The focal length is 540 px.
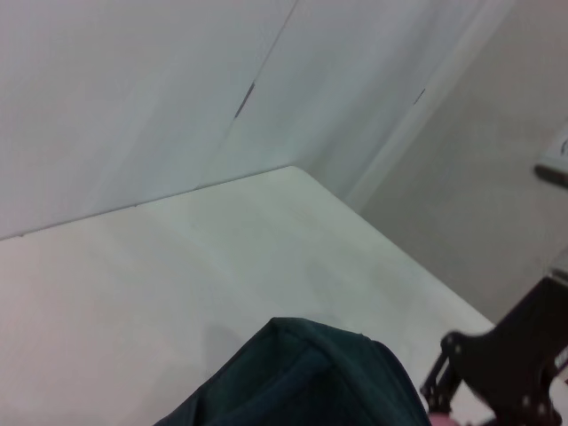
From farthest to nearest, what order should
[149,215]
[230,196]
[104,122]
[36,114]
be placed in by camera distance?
1. [230,196]
2. [149,215]
3. [104,122]
4. [36,114]

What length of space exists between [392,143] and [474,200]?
0.381m

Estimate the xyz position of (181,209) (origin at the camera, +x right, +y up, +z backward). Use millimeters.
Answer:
(-109, 6, -608)

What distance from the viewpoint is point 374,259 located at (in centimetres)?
76.7

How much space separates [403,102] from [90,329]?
0.935 m

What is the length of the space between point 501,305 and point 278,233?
1.231m

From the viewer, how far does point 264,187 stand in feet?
2.503

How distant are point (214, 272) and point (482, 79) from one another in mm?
1259

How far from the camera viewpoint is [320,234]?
29.25 inches

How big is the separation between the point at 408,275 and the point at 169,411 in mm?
474

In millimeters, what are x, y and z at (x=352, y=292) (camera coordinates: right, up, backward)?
(91, -95, -664)

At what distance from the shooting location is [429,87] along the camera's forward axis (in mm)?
1301

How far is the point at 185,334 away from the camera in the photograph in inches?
18.21

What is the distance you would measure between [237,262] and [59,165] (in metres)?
0.223

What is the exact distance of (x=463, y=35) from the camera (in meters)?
1.193

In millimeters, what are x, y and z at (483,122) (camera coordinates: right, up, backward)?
(588, 266, -1566)

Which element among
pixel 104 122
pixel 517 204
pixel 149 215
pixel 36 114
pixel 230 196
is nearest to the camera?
pixel 36 114

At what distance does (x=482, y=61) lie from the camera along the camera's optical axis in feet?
5.017

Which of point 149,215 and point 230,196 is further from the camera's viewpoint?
point 230,196

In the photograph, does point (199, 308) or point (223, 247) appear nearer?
point (199, 308)

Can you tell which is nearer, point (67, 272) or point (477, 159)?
point (67, 272)

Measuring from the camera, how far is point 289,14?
0.537m

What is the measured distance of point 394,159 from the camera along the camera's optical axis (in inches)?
64.48
